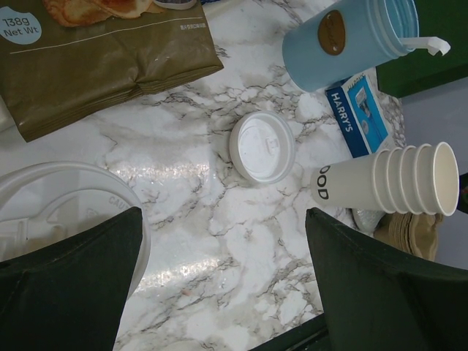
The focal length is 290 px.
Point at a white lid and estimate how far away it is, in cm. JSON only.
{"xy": [262, 144], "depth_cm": 36.5}
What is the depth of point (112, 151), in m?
0.274
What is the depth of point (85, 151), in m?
0.260
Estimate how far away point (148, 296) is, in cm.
28.2
